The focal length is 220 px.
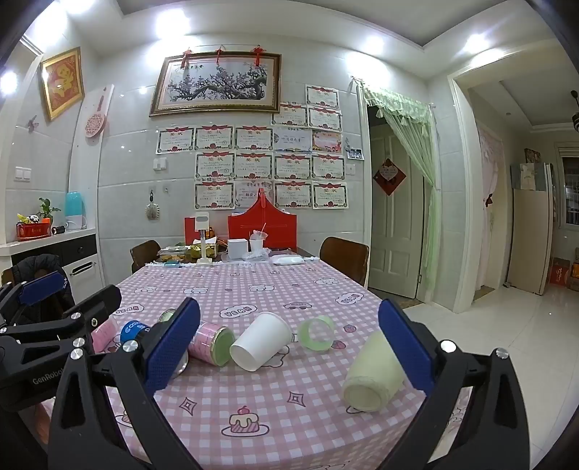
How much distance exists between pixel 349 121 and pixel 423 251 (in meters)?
1.493

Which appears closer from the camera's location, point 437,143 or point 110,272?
point 110,272

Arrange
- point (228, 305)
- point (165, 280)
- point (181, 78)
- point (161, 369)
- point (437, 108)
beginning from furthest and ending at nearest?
point (437, 108), point (181, 78), point (165, 280), point (228, 305), point (161, 369)

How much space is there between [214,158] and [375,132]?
1.926m

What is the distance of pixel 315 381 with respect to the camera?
27.4cm

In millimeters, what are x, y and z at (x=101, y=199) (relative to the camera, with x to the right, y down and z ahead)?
(-1392, -278, 1225)

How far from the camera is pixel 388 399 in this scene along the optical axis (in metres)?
0.183

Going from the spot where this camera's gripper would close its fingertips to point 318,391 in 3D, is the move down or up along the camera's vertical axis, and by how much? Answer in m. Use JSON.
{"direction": "down", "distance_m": 0.178}

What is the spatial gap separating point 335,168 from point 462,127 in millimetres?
1399

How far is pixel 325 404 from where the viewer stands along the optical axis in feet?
0.739

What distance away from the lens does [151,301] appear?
52.3 cm

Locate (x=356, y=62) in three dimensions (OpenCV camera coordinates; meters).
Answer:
(0.638, -1.613, 1.530)

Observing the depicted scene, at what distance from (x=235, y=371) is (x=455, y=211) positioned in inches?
88.10

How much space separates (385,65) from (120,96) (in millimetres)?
2444

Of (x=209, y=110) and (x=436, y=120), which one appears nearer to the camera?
(x=209, y=110)

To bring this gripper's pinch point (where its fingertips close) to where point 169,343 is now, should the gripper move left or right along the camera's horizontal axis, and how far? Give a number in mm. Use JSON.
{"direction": "left", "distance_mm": 51}

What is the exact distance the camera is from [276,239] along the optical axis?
1338mm

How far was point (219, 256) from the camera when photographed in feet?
3.733

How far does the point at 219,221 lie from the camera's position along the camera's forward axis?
1454 millimetres

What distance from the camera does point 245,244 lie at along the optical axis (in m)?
1.100

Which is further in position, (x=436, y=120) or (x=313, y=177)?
(x=436, y=120)

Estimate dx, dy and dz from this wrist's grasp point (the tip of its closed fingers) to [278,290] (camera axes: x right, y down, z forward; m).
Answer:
(-0.029, 0.126, 0.528)

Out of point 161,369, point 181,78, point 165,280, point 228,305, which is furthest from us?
point 181,78

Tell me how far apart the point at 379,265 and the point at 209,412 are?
2.571 meters

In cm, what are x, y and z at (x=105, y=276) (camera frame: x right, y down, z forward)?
(-141.6, 31.2, 128.6)

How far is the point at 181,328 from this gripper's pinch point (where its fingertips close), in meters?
0.065

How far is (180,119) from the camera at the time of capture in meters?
1.302
